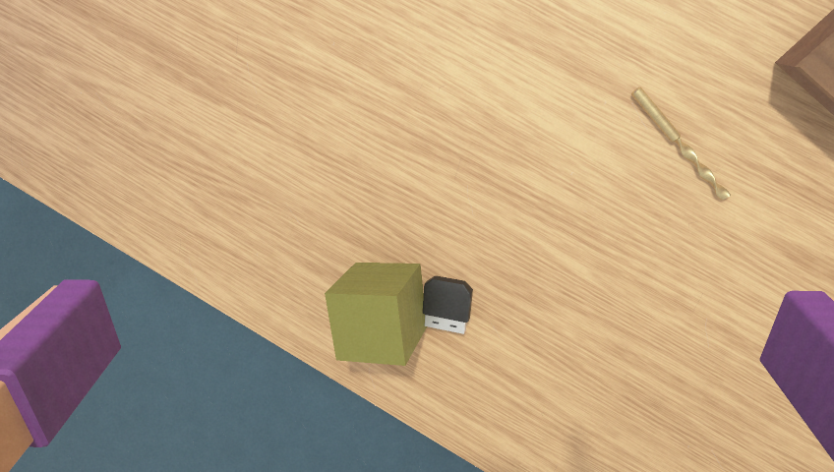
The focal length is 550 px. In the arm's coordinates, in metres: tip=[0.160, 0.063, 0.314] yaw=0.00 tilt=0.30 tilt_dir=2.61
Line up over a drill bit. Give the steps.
Drill bit: at (676, 138)
Going straight down, the gripper lands at: (554, 98)
Gap right in the image ≈ 0.076 m
Gap up in the image ≈ -0.021 m
Image right, in the arm's axes = (cos(yaw), sin(yaw)) = (cos(0.00), sin(0.00)) = (1.000, 0.000)
Image up, in the arm's axes = (-sin(yaw), cos(yaw)) = (0.000, 1.000)
Move = gap right × image right + gap up × image up = 0.076 × (1.000, 0.000) + (-0.021) × (0.000, 1.000) = (0.076, -0.021) m
Goal = tip + move = (0.160, 0.063) + (0.076, -0.021) = (0.236, 0.042) m
Distance to move = √(0.076² + (-0.021)²) = 0.079 m
Lined up before moving (within 0.02 m)? 0.079 ≥ 0.02, so no
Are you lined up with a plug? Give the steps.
Plug: at (446, 304)
Going straight down, the gripper lands at: (554, 98)
Gap right in the image ≈ -0.066 m
Gap up in the image ≈ -0.157 m
Image right, in the arm's axes = (cos(yaw), sin(yaw)) = (cos(0.00), sin(0.00)) = (1.000, 0.000)
Image up, in the arm's axes = (-sin(yaw), cos(yaw)) = (0.000, 1.000)
Move = gap right × image right + gap up × image up = -0.066 × (1.000, 0.000) + (-0.157) × (0.000, 1.000) = (-0.066, -0.157) m
Goal = tip + move = (0.160, 0.063) + (-0.066, -0.157) = (0.094, -0.094) m
Distance to move = √((-0.066)² + (-0.157)²) = 0.170 m
Lined up (within 0.02 m)? 0.170 ≥ 0.02, so no
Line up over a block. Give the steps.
Block: at (377, 313)
Going straight down, the gripper lands at: (554, 98)
Gap right in the image ≈ -0.105 m
Gap up in the image ≈ -0.146 m
Image right, in the arm's axes = (cos(yaw), sin(yaw)) = (cos(0.00), sin(0.00)) = (1.000, 0.000)
Image up, in the arm's axes = (-sin(yaw), cos(yaw)) = (0.000, 1.000)
Move = gap right × image right + gap up × image up = -0.105 × (1.000, 0.000) + (-0.146) × (0.000, 1.000) = (-0.105, -0.146) m
Goal = tip + move = (0.160, 0.063) + (-0.105, -0.146) = (0.055, -0.083) m
Distance to move = √((-0.105)² + (-0.146)²) = 0.180 m
Lined up before moving (within 0.02 m)? 0.180 ≥ 0.02, so no
